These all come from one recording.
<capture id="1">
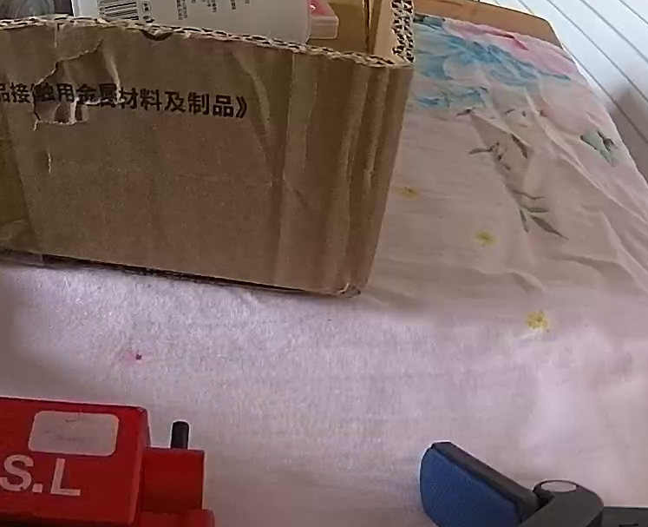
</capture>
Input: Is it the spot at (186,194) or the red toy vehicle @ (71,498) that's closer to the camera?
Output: The red toy vehicle @ (71,498)
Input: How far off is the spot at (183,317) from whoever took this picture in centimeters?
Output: About 18.2 cm
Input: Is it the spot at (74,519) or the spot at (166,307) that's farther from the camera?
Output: The spot at (166,307)
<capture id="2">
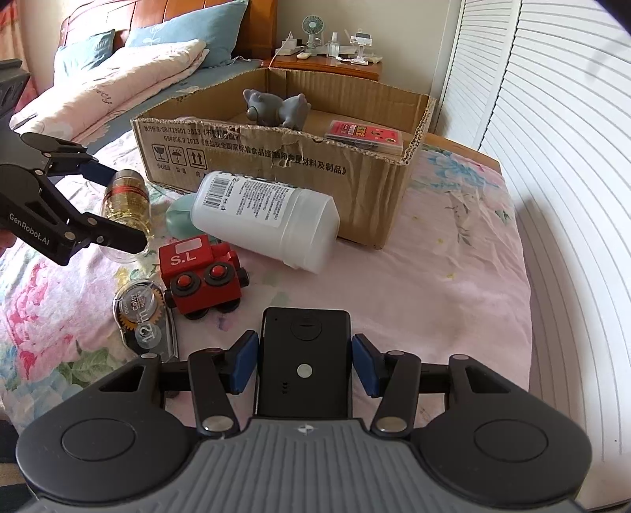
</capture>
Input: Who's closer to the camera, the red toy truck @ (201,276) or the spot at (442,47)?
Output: The red toy truck @ (201,276)
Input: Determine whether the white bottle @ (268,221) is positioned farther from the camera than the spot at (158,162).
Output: No
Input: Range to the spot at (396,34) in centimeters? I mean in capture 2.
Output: About 103.4 cm
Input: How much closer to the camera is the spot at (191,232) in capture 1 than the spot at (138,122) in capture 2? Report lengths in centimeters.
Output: 4.4 cm
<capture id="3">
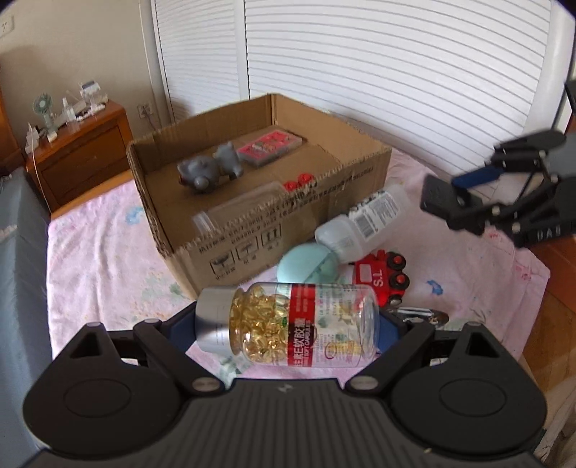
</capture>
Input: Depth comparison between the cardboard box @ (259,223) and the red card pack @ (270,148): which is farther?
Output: The red card pack
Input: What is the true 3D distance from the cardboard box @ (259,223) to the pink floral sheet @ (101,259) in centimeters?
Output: About 21.6 cm
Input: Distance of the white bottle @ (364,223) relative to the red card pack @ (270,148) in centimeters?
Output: About 20.4 cm
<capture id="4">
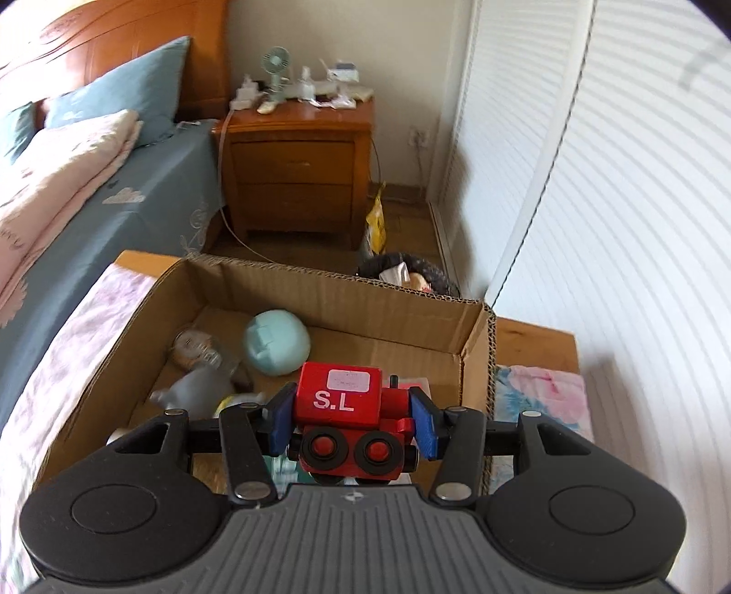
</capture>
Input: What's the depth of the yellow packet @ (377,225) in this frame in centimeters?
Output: About 89.0 cm
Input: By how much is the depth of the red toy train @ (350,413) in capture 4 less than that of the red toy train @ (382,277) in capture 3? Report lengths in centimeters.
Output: 10.3 cm
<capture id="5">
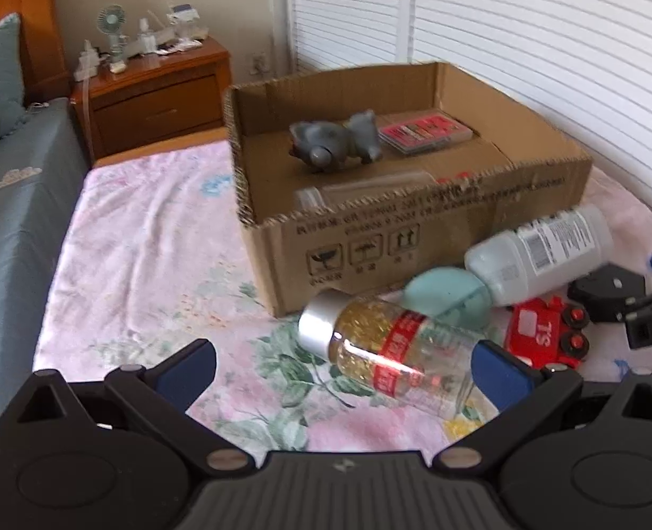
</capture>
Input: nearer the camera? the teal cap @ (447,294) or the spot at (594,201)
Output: The teal cap @ (447,294)
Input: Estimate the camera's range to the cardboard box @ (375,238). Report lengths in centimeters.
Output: About 22.4 cm
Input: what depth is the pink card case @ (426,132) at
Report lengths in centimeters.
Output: About 37.1 cm
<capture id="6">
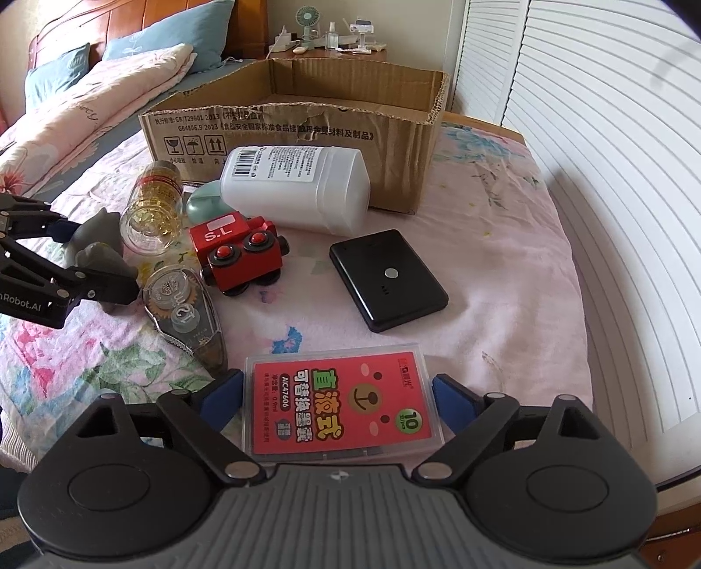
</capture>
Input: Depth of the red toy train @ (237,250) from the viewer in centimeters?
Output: About 17.6 cm
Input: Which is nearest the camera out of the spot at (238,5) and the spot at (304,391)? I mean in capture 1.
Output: The spot at (304,391)
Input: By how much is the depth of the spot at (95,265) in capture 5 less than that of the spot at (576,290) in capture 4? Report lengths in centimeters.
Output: 13.2 cm
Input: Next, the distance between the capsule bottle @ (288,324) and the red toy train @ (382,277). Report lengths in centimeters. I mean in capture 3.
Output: About 13.2 cm
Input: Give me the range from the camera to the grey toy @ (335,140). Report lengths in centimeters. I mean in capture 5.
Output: About 30.8 cm
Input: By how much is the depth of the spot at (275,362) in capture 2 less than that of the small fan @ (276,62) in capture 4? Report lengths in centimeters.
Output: 75.6 cm
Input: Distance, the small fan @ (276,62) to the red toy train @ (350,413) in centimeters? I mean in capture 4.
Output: About 116.7 cm
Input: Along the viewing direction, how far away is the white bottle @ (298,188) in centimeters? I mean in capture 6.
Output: About 17.3 cm
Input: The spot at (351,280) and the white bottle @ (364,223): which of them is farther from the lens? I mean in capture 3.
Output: The spot at (351,280)
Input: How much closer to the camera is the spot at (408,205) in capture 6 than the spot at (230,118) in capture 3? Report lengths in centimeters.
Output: 16.5 cm
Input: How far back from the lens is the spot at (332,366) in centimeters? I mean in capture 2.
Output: About 11.2 cm
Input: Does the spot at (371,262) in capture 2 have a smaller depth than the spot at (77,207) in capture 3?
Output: Yes
